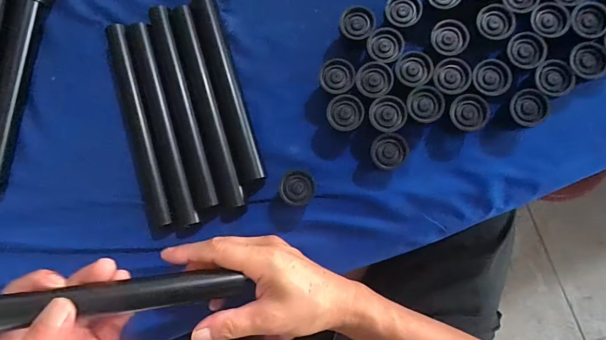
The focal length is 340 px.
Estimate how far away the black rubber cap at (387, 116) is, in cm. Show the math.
Opposite edges: (368, 113), (407, 113)
Physical size ≈ 3.8 cm
Size in pixels = 407 - 368 = 39 px
Depth = focal length · physical size / size in pixels = 340 · 3.8 / 39 = 33.1 cm
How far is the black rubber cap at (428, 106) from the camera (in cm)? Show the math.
Opposite edges: (406, 104), (445, 104)
Physical size ≈ 3.9 cm
Size in pixels = 445 - 406 = 39 px
Depth = focal length · physical size / size in pixels = 340 · 3.9 / 39 = 34.0 cm
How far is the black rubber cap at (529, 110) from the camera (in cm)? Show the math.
Opposite edges: (509, 107), (550, 107)
Physical size ≈ 3.9 cm
Size in pixels = 550 - 509 = 41 px
Depth = focal length · physical size / size in pixels = 340 · 3.9 / 41 = 32.3 cm
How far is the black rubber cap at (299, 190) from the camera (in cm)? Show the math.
Opposite edges: (278, 189), (315, 189)
Physical size ≈ 3.7 cm
Size in pixels = 315 - 278 = 37 px
Depth = focal length · physical size / size in pixels = 340 · 3.7 / 37 = 34.0 cm
